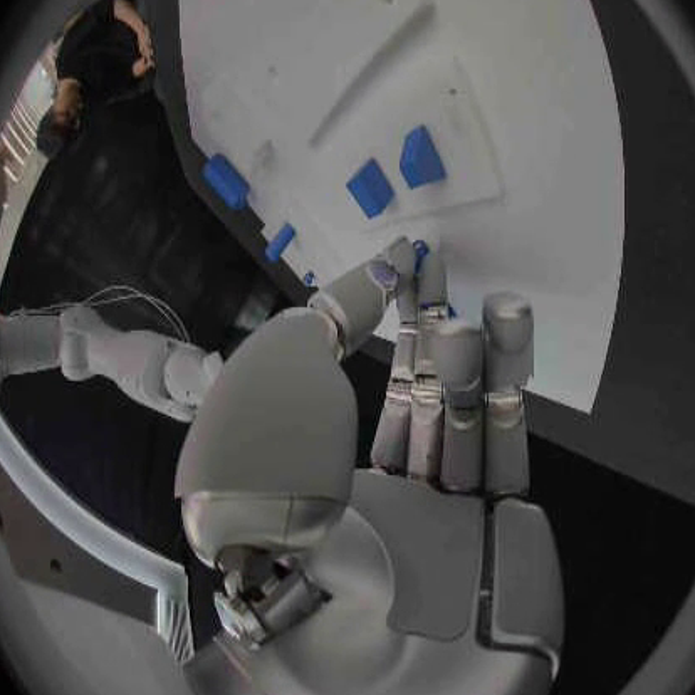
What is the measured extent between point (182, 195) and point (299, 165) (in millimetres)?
614

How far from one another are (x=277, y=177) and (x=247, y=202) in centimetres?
14.1

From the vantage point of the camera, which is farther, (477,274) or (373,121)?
(477,274)

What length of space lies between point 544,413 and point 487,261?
17.3 cm

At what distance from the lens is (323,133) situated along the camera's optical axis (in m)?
0.12

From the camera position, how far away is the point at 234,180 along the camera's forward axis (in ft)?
0.76

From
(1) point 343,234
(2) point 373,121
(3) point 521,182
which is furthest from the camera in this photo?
(1) point 343,234

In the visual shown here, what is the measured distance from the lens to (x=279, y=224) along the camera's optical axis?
0.24 meters

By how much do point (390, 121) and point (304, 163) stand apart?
9.4cm

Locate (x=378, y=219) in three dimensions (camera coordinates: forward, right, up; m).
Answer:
(0.140, 0.020, 0.068)

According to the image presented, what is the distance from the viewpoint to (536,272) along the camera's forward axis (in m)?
0.09

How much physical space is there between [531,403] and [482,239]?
175 millimetres

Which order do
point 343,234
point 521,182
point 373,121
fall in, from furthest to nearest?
point 343,234
point 373,121
point 521,182

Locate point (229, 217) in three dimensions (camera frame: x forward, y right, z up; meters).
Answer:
(0.463, -0.280, 0.241)

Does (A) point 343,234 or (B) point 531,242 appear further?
(A) point 343,234

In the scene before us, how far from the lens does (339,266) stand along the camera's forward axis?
237 millimetres

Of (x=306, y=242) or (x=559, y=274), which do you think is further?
(x=306, y=242)

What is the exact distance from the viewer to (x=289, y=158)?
0.521 ft

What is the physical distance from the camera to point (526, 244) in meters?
0.08

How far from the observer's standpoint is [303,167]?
6.19 inches

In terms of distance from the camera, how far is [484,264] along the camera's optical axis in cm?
11.4

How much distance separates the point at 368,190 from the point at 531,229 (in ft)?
0.27

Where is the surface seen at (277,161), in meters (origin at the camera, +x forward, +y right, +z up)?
(0.172, -0.063, 0.131)
